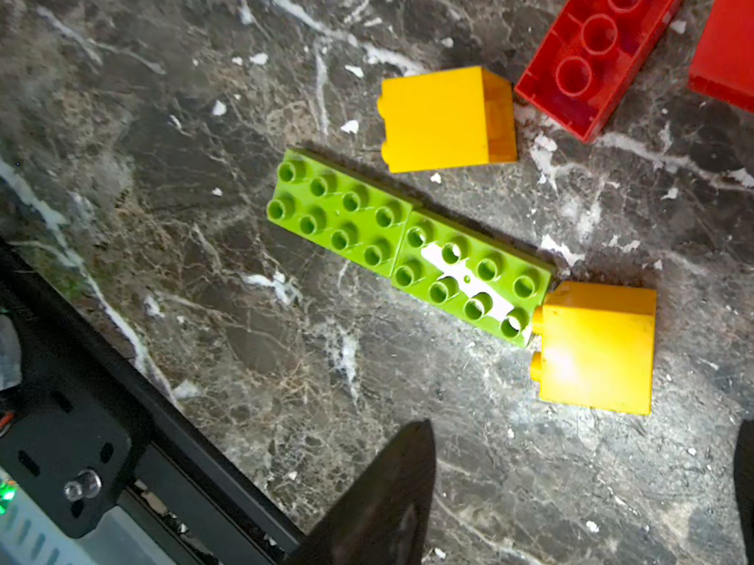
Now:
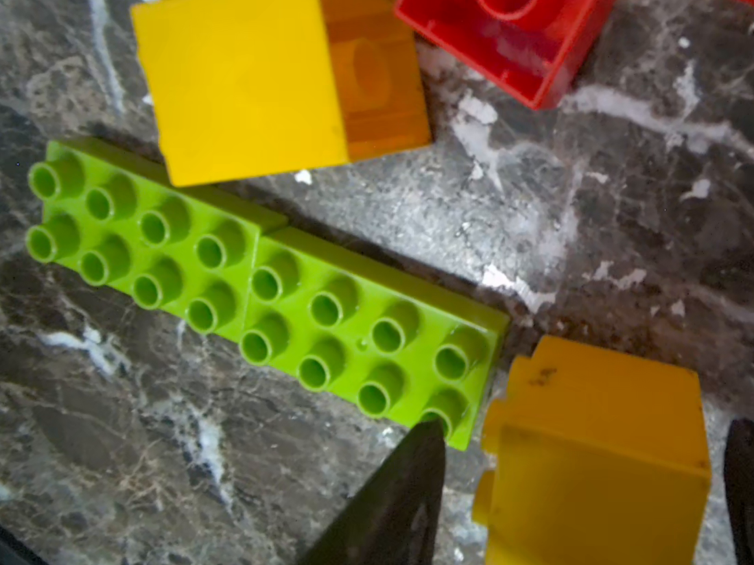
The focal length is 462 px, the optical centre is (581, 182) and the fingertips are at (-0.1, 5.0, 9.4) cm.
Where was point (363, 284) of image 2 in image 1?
[471, 240]
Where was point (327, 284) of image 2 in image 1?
[451, 239]
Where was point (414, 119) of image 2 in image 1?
[511, 146]
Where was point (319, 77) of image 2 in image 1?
[477, 120]
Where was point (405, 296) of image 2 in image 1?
[496, 249]
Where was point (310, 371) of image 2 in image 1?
[435, 293]
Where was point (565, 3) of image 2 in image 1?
[601, 88]
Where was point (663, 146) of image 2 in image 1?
[652, 168]
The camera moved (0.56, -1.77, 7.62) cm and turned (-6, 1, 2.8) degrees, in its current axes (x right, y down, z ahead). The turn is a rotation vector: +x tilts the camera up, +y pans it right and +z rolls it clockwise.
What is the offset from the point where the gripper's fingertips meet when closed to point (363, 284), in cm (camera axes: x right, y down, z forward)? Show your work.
Match in image 1: (471, 240)
Lens distortion: small
Without the rotation = (471, 240) rotated by (6, -1, -2.8) degrees = (465, 197)
Parallax in x = 465 - 363 = 102 px
Pixels from centre = 465 - 581 = -116 px
Depth = (focal length * move right - pixels from centre * move ahead) / parallax = (462 * 0.56 - (-116) * 7.62) / 102 = (258.72 - (-883.92)) / 102 = 1142.64 / 102 = 11.2 cm
Right of the camera: about -5.3 cm
Down from the camera: about 2.3 cm
From the fingertips = (right, down, depth) - fingertips = (-5.3, 2.3, 11.2) - (-0.1, 5.0, 9.4) = (-5.2, -2.7, 1.8) cm
Is that point where the fingertips would close? no
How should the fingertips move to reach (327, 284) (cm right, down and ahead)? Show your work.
Match in image 1: (451, 239)
Lens distortion: small
Without the rotation = (451, 239) rotated by (6, -1, -2.8) degrees = (445, 197)
Parallax in x = 445 - 327 = 118 px
Pixels from centre = 445 - 581 = -136 px
Depth = (focal length * move right - pixels from centre * move ahead) / parallax = (462 * 0.56 - (-136) * 7.62) / 118 = (258.72 - (-1036.32)) / 118 = 1295.04 / 118 = 11.0 cm
Right of the camera = (x - centre x) * depth / focal length = (327 - 581) * 11.0 / 462 = -6.0 cm
Down from the camera = (y - centre y) * depth / focal length = (284 - 182) * 11.0 / 462 = 2.4 cm
From the fingertips = (right, down, depth) - fingertips = (-6.0, 2.4, 11.0) - (-0.1, 5.0, 9.4) = (-5.9, -2.6, 1.6) cm
Is that point where the fingertips would close? no
